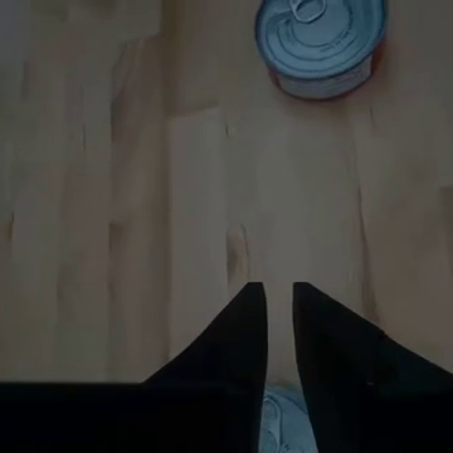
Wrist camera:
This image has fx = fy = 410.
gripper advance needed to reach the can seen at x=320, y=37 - 8 inches
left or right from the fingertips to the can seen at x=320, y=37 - right
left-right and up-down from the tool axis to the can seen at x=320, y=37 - right: 2 inches; up: 3 inches
